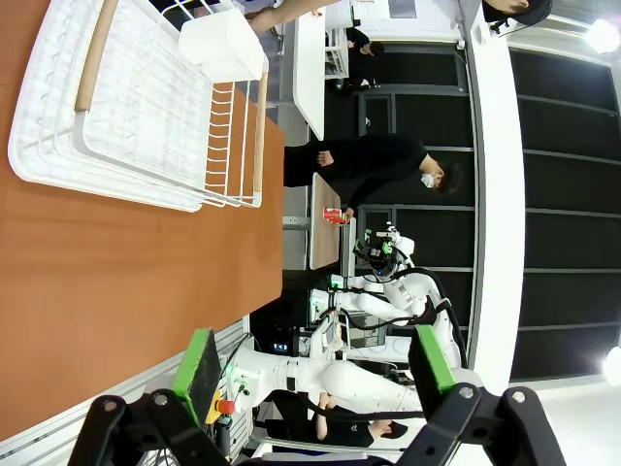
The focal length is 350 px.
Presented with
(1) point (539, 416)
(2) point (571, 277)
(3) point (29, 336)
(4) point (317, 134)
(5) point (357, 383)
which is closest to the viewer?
(1) point (539, 416)

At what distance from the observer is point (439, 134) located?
15.192 ft

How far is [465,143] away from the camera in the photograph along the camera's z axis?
4519 millimetres

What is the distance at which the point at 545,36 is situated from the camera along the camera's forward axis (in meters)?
3.784

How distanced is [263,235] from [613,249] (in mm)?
5263

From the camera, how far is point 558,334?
3.929 meters

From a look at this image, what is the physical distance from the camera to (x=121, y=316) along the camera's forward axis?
0.448 m

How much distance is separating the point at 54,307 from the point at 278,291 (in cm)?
92.4

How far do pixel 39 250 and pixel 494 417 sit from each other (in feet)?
1.374

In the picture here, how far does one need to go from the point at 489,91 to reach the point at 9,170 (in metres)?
5.163

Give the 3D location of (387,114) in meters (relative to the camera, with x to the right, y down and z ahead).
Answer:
(1.140, -1.815, 4.836)

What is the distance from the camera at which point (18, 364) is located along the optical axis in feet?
0.865

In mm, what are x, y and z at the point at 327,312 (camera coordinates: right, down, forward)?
(118, 483, 2276)

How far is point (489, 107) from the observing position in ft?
13.665

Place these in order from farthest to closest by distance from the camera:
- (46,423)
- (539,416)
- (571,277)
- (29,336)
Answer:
(571,277)
(46,423)
(29,336)
(539,416)

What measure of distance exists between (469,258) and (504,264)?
48.8 cm

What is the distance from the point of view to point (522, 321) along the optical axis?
407.7 centimetres

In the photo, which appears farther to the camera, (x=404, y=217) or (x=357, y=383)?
(x=404, y=217)

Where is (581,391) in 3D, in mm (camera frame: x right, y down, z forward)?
(3856, 2168, 3562)

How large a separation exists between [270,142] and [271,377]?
73.3 centimetres

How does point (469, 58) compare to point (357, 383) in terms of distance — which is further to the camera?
point (469, 58)

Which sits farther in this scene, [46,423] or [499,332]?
[499,332]

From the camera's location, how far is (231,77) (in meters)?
0.593
